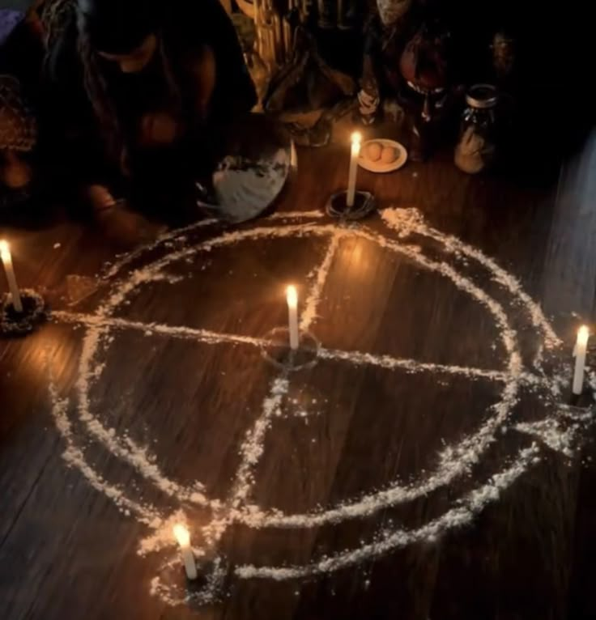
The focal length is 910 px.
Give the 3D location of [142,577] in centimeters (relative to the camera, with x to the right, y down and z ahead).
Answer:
(-30, 52, 179)

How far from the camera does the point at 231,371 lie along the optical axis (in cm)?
216

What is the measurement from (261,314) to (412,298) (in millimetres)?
385

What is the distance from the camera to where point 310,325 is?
226 centimetres

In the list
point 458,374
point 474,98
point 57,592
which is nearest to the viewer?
point 57,592

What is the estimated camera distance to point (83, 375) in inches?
85.4

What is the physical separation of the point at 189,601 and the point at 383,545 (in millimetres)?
396

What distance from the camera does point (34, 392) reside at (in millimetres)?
2129

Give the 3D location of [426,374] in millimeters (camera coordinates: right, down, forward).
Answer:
(300, 151, 2135)

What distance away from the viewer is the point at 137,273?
7.92ft

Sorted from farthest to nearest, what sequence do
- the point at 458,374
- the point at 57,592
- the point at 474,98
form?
the point at 474,98, the point at 458,374, the point at 57,592

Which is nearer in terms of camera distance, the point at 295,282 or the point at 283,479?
the point at 283,479

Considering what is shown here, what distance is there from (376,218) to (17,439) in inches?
44.4

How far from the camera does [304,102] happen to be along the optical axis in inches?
111

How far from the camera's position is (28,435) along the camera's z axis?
6.70 feet

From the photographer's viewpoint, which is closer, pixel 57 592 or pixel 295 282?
pixel 57 592

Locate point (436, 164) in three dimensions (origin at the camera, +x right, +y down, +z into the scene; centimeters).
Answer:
(41, -43, 273)

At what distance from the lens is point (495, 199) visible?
2.60 metres

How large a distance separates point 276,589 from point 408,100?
63.3 inches

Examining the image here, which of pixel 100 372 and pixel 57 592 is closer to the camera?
pixel 57 592

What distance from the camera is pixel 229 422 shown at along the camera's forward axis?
2055 mm

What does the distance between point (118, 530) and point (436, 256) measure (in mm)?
1098

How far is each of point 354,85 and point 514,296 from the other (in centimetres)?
93
